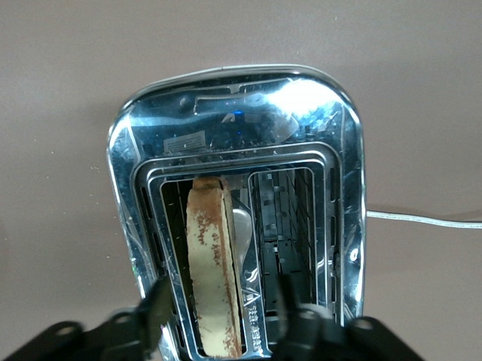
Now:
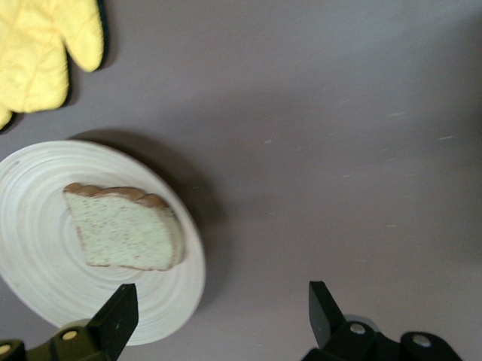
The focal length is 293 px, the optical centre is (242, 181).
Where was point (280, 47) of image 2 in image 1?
out of view
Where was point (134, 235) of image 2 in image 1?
out of view
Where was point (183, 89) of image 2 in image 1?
out of view
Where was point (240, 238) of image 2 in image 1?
out of view
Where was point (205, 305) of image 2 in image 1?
out of view
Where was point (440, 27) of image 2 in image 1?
[115, 106]
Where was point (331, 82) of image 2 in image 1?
[39, 134]
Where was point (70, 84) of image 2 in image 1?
out of view
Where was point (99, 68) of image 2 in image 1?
out of view
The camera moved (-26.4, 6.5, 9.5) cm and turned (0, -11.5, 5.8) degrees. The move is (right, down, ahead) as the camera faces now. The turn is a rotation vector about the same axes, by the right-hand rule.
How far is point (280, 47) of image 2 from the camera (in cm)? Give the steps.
Match in image 1: out of view, so can't triangulate
Estimated depth ≈ 29.0 cm
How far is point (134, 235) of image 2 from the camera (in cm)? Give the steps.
Match in image 1: out of view, so can't triangulate
Estimated depth ≈ 35.0 cm
